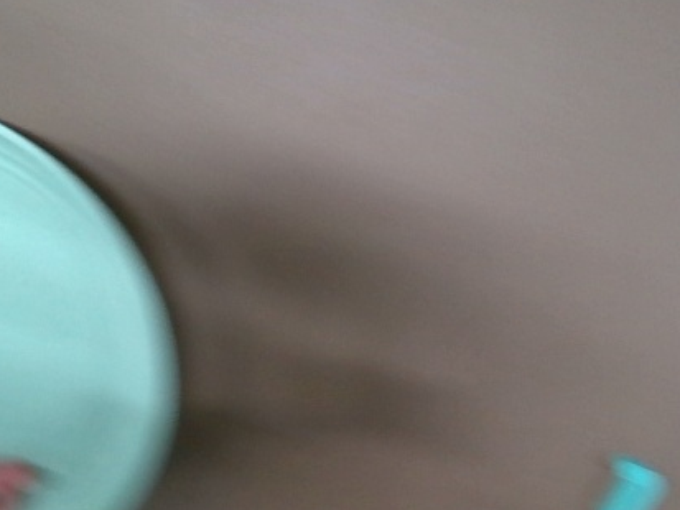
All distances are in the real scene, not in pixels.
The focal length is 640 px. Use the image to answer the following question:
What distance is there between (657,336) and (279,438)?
0.162 meters

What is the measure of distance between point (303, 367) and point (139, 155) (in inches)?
4.15

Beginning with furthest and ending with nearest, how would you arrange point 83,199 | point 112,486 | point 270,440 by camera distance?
1. point 270,440
2. point 112,486
3. point 83,199

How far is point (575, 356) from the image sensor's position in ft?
0.865

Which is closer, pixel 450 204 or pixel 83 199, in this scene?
pixel 83 199

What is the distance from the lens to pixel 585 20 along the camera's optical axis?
9.31 inches

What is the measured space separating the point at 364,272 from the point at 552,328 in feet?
0.263

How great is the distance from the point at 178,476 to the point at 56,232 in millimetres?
115

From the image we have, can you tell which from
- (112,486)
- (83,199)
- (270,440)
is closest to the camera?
(83,199)

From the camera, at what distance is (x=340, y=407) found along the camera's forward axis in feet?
0.868

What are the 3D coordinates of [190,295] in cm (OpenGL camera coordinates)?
(-6.0, -1.6, -25.2)

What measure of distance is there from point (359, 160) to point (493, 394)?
0.112 m

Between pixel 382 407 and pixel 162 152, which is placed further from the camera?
pixel 382 407

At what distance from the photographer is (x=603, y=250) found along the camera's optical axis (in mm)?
255

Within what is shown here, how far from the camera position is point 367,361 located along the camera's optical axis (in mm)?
261

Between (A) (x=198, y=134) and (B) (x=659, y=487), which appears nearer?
(A) (x=198, y=134)

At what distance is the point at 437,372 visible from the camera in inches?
10.35

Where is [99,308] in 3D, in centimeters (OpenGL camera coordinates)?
(-9.4, -2.1, -24.4)

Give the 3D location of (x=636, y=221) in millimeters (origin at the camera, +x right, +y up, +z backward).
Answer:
(115, 13, -253)

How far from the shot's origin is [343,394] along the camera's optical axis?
26.4 cm

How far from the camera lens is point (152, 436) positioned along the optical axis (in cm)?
23.7

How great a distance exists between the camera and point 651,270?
0.843 ft

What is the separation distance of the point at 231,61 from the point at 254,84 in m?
0.011
